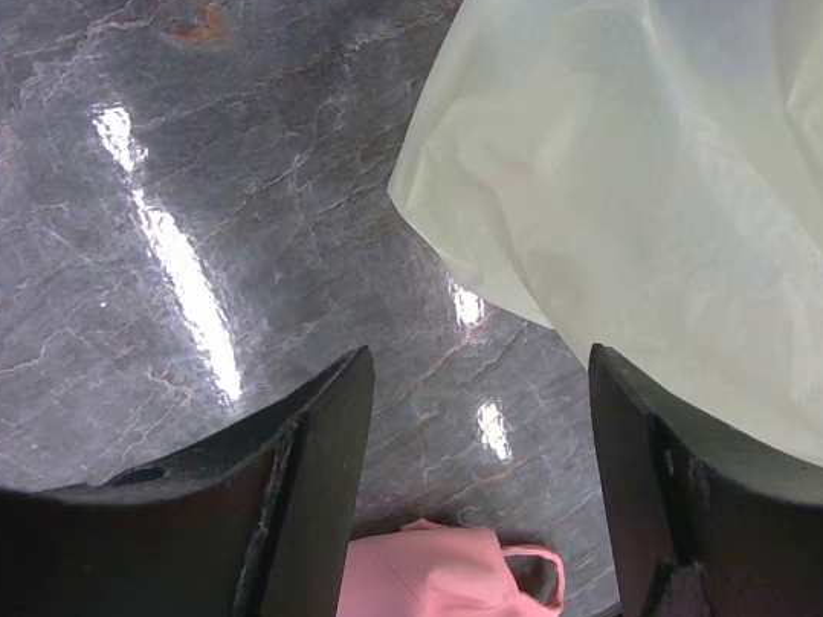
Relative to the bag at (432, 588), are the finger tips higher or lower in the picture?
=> higher
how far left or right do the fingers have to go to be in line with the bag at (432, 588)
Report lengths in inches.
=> left by 0.9
